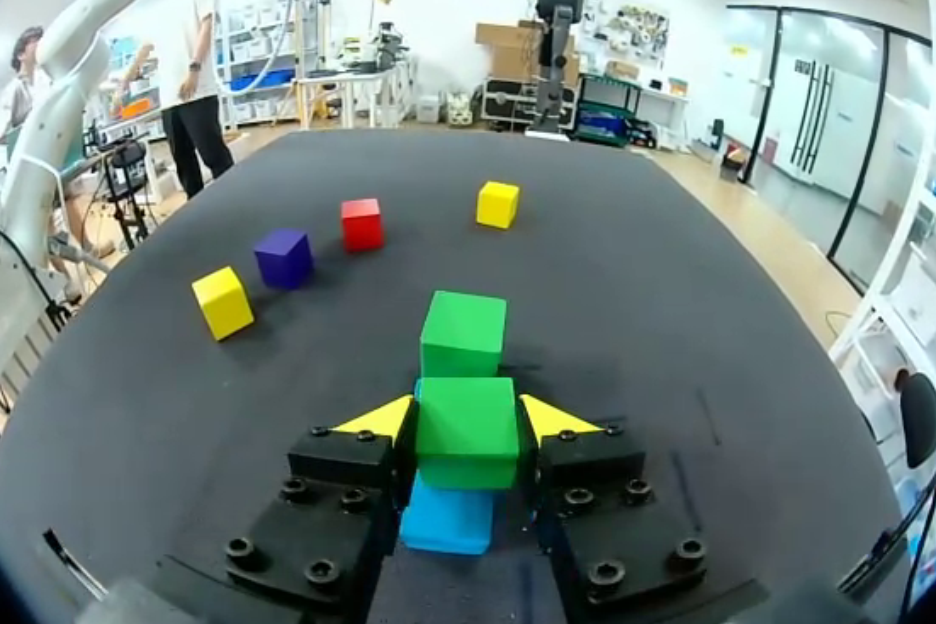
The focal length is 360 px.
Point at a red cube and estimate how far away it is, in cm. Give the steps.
Position in the image: (360, 215)
Edge pixels: (359, 201), (365, 250)
Apparent size = √((365 − 359)² + (250 − 201)²) = 49 px
Actual size ≈ 3.9 cm
Distance from the camera = focal length × actual size / apparent size = 360 × 3.9 / 49 = 28.7 cm
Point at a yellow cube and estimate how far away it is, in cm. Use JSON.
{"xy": [221, 294], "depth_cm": 17.2}
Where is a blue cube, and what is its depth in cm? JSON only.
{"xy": [447, 521], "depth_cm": 9.7}
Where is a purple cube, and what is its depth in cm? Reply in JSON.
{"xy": [286, 260], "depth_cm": 21.5}
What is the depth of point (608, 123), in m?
3.595
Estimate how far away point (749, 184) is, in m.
3.225
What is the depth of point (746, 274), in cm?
29.3
